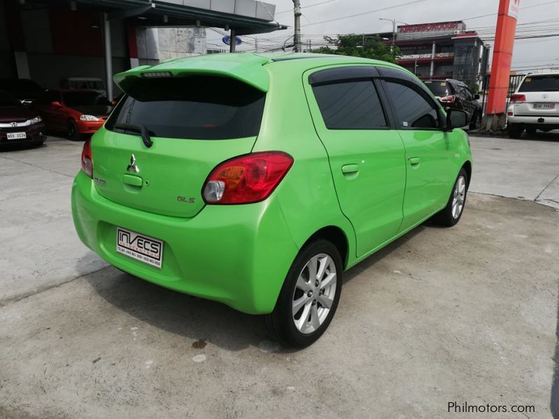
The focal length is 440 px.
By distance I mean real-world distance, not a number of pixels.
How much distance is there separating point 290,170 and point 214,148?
1.31 ft

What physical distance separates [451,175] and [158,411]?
3419 mm

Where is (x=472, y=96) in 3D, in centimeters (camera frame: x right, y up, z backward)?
(746, 436, -1706)

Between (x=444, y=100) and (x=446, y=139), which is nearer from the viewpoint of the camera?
(x=446, y=139)

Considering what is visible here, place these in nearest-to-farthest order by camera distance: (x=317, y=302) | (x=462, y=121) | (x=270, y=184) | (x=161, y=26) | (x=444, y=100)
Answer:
(x=270, y=184), (x=317, y=302), (x=462, y=121), (x=444, y=100), (x=161, y=26)

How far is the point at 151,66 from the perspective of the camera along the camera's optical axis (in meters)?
2.73

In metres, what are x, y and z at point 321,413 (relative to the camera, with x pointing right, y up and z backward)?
(0.20, -0.97, -2.10)

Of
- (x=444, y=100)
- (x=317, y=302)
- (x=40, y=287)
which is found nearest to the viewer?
(x=317, y=302)

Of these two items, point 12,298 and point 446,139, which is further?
point 446,139

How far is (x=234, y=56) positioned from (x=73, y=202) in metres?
1.45

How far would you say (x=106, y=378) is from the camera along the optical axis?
232 centimetres

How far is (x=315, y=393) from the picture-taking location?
2.23m

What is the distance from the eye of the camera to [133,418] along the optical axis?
6.72 ft

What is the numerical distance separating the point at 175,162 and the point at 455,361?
6.25ft

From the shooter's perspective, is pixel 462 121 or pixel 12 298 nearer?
pixel 12 298

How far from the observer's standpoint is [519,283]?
3.52 m

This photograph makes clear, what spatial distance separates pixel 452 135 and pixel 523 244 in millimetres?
1303

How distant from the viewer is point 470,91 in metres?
17.1

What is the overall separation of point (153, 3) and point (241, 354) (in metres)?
14.8

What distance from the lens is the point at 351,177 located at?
8.80 ft

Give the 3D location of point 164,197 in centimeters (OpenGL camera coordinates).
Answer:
(-61, 6, -234)

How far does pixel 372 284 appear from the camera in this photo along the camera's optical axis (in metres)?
3.43

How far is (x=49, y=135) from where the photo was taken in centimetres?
1370
